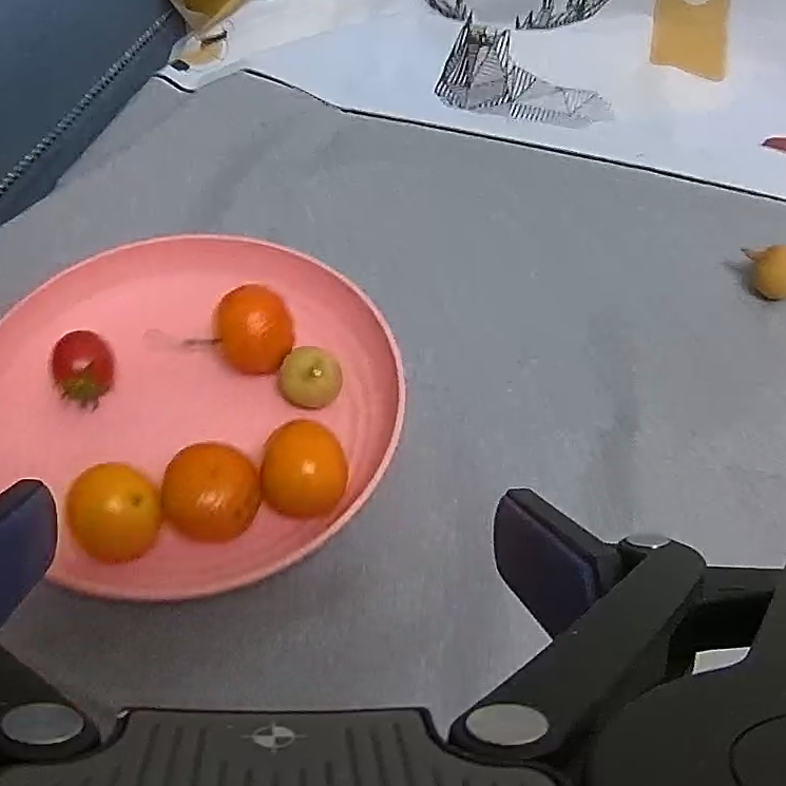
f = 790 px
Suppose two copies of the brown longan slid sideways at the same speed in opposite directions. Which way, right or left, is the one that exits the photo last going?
left
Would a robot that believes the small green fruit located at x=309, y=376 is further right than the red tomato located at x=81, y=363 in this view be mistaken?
no
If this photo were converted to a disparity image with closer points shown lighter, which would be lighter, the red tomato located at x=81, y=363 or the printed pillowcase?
the red tomato
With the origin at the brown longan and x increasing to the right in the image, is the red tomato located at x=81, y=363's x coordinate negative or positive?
negative
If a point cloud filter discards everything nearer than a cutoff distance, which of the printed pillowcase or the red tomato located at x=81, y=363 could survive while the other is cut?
the printed pillowcase
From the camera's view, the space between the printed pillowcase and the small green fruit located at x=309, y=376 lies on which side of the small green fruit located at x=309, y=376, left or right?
right
